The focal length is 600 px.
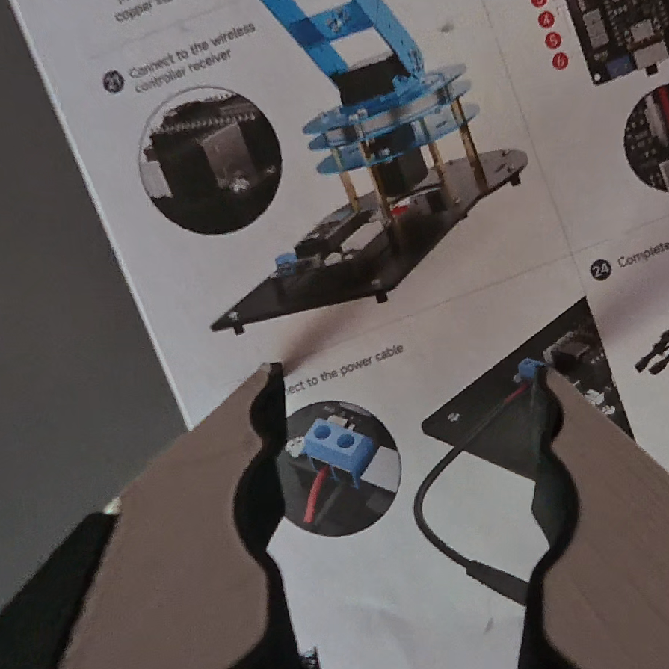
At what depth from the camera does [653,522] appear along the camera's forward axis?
0.080 m

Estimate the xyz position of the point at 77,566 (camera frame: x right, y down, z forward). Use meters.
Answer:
(-0.034, 0.032, 0.083)

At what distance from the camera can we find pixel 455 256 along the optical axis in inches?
6.11

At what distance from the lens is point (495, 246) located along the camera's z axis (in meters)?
0.154

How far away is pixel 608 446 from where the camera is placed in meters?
0.098

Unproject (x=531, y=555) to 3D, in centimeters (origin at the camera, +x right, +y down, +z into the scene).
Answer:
(5.2, 5.8, 14.5)

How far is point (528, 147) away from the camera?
15.4cm

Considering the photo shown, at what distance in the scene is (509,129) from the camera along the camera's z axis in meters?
0.156

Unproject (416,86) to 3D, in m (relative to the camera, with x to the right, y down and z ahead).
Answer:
(0.022, -0.060, 0.160)

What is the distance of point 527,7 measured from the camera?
6.19 inches

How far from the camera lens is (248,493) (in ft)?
0.313

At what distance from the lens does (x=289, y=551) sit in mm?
155
